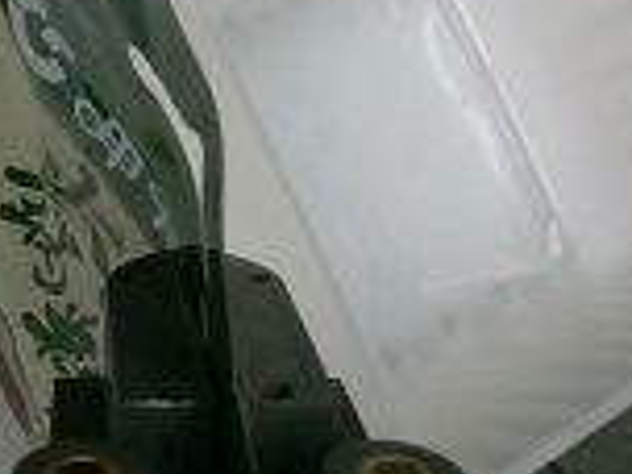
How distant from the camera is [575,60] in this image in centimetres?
32.1

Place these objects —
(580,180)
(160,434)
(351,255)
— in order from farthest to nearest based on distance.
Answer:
(580,180) → (351,255) → (160,434)

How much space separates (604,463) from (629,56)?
959mm

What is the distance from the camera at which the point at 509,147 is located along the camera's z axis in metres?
0.339

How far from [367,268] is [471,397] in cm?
5.1

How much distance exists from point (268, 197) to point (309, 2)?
0.230ft

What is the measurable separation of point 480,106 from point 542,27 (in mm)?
32

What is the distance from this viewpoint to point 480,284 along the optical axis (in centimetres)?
32.4

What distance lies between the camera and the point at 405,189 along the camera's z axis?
316 mm

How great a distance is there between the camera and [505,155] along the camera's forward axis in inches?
13.30

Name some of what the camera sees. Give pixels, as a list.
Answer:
- clear plastic tray (563,22)

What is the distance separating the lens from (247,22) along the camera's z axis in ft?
0.976

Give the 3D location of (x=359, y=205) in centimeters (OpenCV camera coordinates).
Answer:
(1.3, -1.0, 30.6)

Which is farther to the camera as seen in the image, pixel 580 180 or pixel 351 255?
pixel 580 180

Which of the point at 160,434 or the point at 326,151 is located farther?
the point at 326,151

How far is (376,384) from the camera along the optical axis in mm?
295

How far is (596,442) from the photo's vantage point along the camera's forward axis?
1179 millimetres

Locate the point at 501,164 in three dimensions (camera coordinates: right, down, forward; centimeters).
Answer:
(6.1, -2.5, 33.6)
